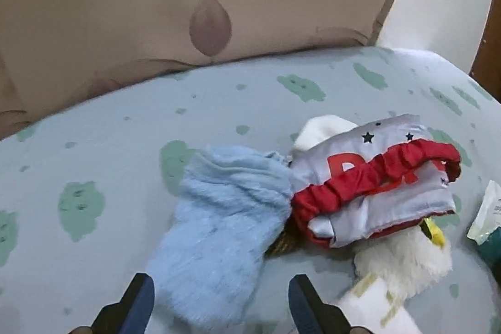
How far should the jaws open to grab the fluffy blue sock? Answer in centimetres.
5.9 cm
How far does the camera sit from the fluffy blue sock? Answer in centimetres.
16.3 cm
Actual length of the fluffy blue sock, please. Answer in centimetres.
10.4 cm
